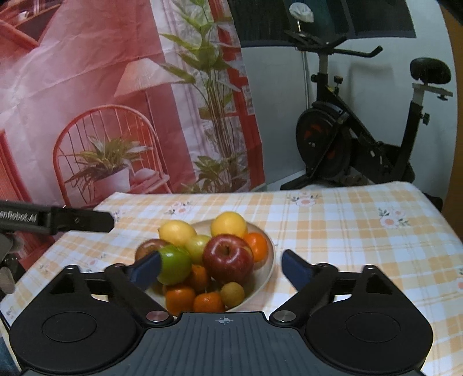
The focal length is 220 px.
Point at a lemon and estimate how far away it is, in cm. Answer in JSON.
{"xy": [229, 222], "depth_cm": 30.5}
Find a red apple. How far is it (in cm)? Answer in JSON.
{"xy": [227, 256], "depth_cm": 24.1}
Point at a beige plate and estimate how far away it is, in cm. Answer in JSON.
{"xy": [256, 277], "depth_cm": 26.5}
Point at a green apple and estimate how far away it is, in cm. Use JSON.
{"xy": [176, 269], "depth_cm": 22.4}
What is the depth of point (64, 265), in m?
0.38
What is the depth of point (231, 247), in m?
0.24
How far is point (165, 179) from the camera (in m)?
0.84
